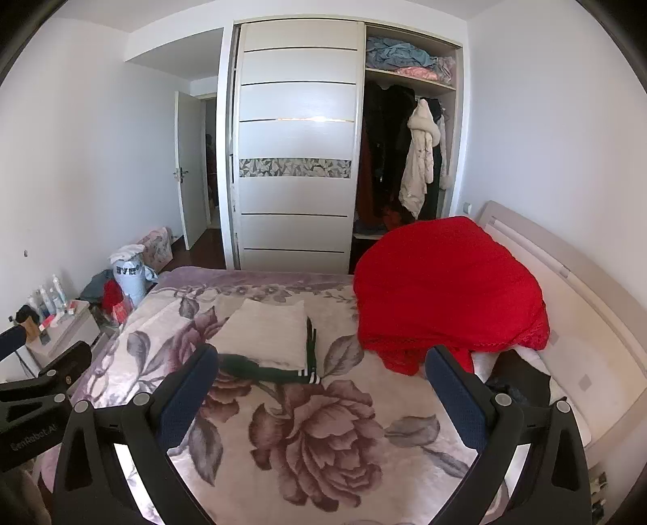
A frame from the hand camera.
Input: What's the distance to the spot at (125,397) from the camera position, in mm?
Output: 616
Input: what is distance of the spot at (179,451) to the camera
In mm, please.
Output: 523
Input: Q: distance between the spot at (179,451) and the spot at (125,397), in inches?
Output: 12.4
